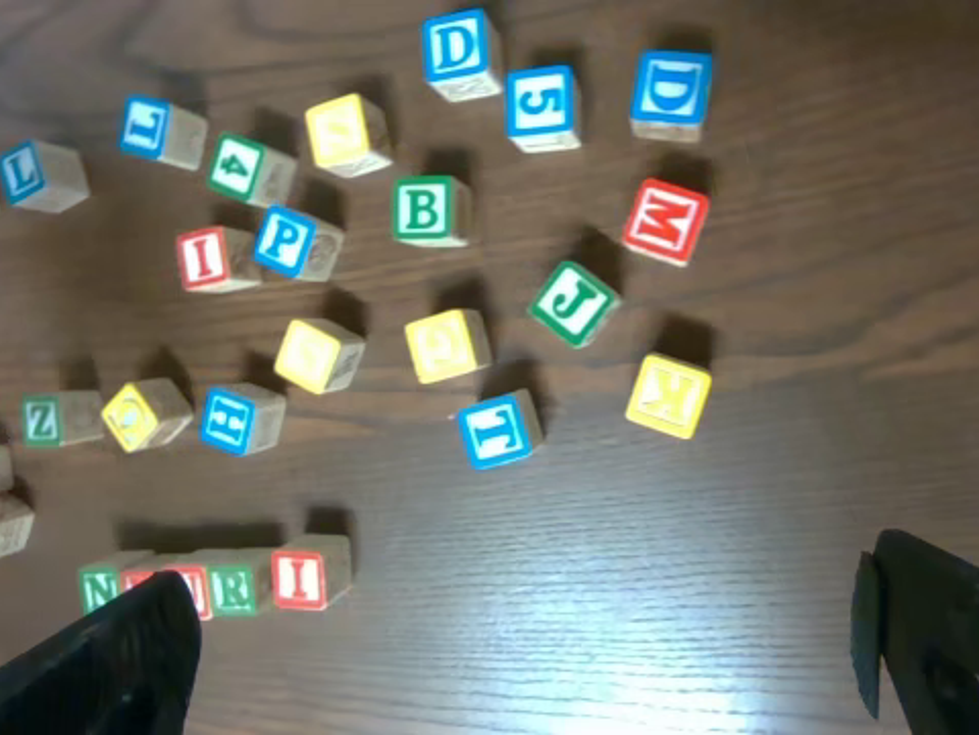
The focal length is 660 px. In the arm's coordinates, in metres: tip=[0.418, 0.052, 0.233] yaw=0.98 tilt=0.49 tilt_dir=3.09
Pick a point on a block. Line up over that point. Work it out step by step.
Block: pixel (672, 388)
Where the gripper would land: (640, 431)
Gap right in the image ~ 0.015 m
Gap up in the image ~ 0.022 m
Image right, in the arm's axes = (cos(yaw), sin(yaw)) = (cos(0.98), sin(0.98)) = (0.557, 0.830)
Image up, in the arm's axes = (-sin(yaw), cos(yaw)) = (-0.830, 0.557)
Move = gap right * image right + gap up * image up = 0.015 * (0.557, 0.830) + 0.022 * (-0.830, 0.557) = (-0.010, 0.025) m
Target = tip + move = (0.418, 0.052) + (-0.010, 0.025) = (0.408, 0.077) m
Length of the move = sqrt((-0.010)**2 + 0.025**2) = 0.027 m
Already lined up (within 0.02 m)? 0.027 >= 0.02, so no
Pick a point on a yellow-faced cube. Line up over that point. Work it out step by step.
Yellow-faced cube: pixel (445, 335)
Where the gripper would land: (640, 431)
Gap right in the image ~ -0.091 m
Gap up in the image ~ 0.045 m
Image right, in the arm's axes = (cos(yaw), sin(yaw)) = (cos(0.98), sin(0.98)) = (0.557, 0.830)
Image up, in the arm's axes = (-sin(yaw), cos(yaw)) = (-0.830, 0.557)
Move = gap right * image right + gap up * image up = -0.091 * (0.557, 0.830) + 0.045 * (-0.830, 0.557) = (-0.088, -0.050) m
Target = tip + move = (0.418, 0.052) + (-0.088, -0.050) = (0.330, 0.002) m
Length of the move = sqrt((-0.088)**2 + (-0.050)**2) = 0.101 m
Already lined up (within 0.02 m)? 0.101 >= 0.02, so no
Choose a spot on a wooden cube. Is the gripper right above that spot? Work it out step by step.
Wooden cube: pixel (323, 350)
Where the gripper would land: (640, 431)
Gap right in the image ~ -0.157 m
Gap up in the image ~ 0.038 m
Image right, in the arm's axes = (cos(yaw), sin(yaw)) = (cos(0.98), sin(0.98)) = (0.557, 0.830)
Image up, in the arm's axes = (-sin(yaw), cos(yaw)) = (-0.830, 0.557)
Move = gap right * image right + gap up * image up = -0.157 * (0.557, 0.830) + 0.038 * (-0.830, 0.557) = (-0.119, -0.109) m
Target = tip + move = (0.418, 0.052) + (-0.119, -0.109) = (0.299, -0.057) m
Length of the move = sqrt((-0.119)**2 + (-0.109)**2) = 0.161 m
Lined up (within 0.02 m)? 0.161 >= 0.02, so no
